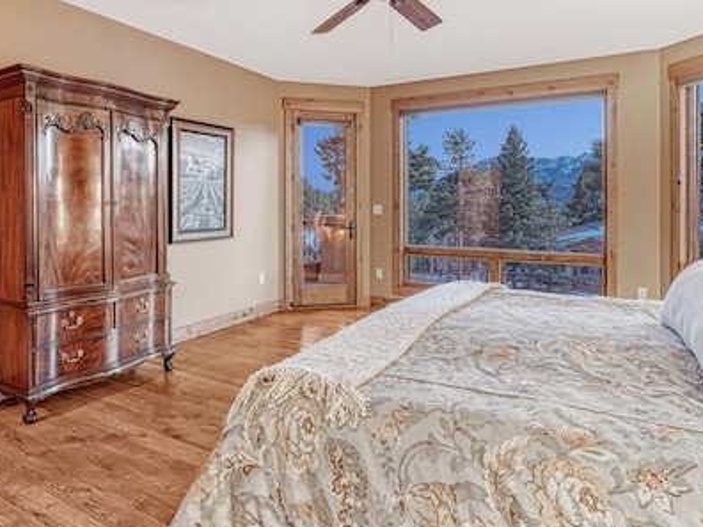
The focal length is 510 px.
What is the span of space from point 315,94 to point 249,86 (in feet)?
2.87

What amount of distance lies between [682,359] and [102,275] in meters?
2.95

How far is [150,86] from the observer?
13.0ft

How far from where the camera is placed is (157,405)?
302 cm

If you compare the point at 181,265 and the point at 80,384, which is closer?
the point at 80,384

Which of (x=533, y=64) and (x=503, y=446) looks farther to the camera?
(x=533, y=64)

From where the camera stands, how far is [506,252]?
559 cm

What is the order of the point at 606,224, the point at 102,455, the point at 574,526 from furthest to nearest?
the point at 606,224
the point at 102,455
the point at 574,526

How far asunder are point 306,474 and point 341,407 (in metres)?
0.19

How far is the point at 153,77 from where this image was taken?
4000mm

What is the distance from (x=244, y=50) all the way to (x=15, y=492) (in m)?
3.79

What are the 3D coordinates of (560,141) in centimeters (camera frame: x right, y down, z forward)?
(208, -125, 535)

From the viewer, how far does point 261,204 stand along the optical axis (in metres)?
5.38

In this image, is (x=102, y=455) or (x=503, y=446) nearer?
(x=503, y=446)

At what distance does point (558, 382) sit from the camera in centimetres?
146

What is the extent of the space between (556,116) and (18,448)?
5286mm

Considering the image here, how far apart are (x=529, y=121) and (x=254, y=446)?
4986 millimetres

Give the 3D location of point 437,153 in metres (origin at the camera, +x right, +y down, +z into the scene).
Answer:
(0.95, -1.26, 5.84)

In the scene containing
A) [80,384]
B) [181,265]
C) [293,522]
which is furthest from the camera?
[181,265]

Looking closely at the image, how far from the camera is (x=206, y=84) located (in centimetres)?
454

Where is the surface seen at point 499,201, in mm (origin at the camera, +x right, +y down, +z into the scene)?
(1550, -678, 5614)

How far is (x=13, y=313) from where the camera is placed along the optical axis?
2774mm

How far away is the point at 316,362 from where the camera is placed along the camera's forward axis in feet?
4.89
